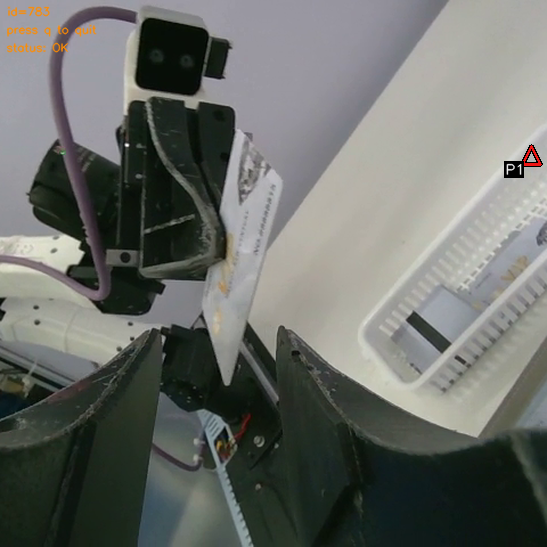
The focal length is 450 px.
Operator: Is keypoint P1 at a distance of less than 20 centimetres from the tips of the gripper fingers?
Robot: nope
